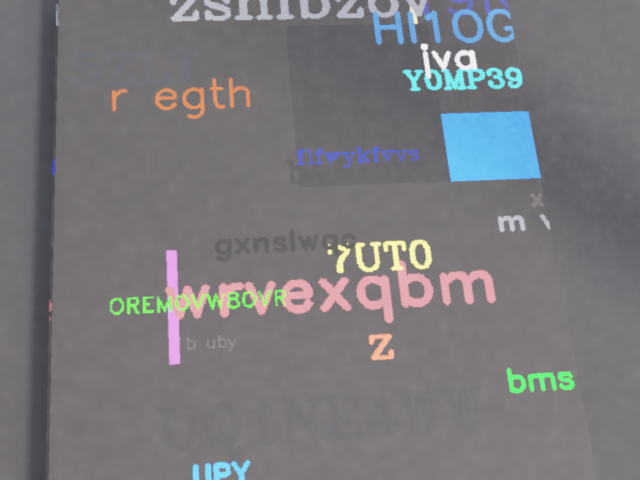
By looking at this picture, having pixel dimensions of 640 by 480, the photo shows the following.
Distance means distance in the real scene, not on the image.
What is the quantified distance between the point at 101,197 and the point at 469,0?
14.8 cm

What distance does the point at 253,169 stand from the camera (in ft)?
1.004

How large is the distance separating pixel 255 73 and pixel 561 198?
11.3cm

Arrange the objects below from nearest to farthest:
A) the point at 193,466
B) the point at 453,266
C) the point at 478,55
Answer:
1. the point at 193,466
2. the point at 453,266
3. the point at 478,55

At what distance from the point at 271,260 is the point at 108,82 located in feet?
0.271

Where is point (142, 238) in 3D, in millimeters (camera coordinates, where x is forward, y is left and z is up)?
(294, 55, 0)

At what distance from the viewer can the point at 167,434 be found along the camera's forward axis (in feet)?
0.891

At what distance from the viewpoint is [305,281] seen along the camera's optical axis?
293 millimetres

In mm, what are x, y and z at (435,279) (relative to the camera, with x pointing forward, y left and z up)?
(297, -36, -12)

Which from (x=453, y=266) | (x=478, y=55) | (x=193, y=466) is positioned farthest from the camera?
(x=478, y=55)

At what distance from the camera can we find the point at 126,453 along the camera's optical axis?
0.269 metres

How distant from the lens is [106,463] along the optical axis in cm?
26.7

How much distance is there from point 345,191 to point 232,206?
37 millimetres

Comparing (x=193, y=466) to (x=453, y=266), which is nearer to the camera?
(x=193, y=466)

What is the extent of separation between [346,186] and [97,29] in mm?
101

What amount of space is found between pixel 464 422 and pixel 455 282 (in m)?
0.044

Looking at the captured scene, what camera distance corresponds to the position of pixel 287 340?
11.23 inches

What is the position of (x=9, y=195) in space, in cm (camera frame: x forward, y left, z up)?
(30.5, 10.0, 1.4)

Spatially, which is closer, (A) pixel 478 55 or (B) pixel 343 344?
(B) pixel 343 344

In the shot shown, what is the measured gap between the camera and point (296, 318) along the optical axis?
11.35 inches

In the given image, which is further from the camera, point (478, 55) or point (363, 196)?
point (478, 55)

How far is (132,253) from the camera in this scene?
0.956ft

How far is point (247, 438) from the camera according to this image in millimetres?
273
